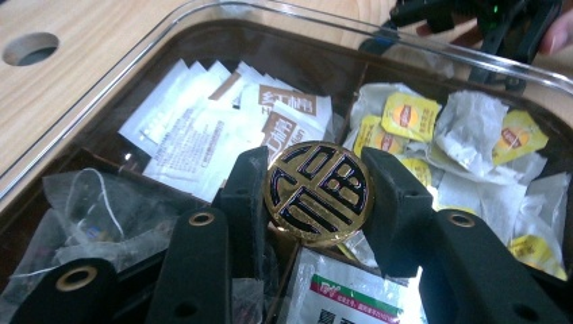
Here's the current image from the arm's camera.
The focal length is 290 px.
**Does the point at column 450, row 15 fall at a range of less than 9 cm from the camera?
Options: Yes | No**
No

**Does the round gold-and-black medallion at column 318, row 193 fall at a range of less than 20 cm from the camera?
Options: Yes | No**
Yes

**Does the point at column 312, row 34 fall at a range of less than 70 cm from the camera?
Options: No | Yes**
Yes

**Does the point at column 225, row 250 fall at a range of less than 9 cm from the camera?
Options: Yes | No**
Yes

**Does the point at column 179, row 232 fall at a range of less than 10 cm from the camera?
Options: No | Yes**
Yes

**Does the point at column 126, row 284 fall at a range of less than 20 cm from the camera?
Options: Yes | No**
Yes

